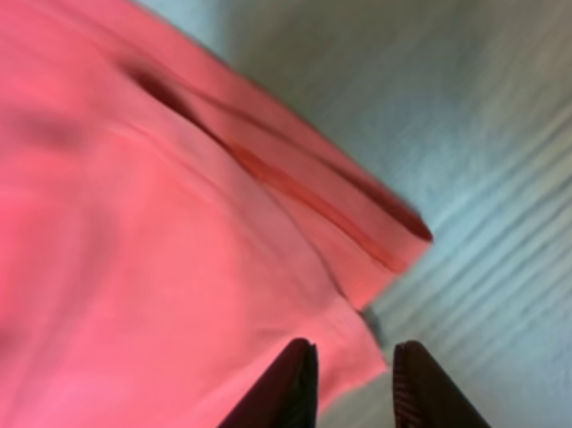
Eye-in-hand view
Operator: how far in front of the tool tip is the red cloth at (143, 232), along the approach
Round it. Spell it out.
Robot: Eight centimetres.
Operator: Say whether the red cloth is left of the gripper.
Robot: Yes.
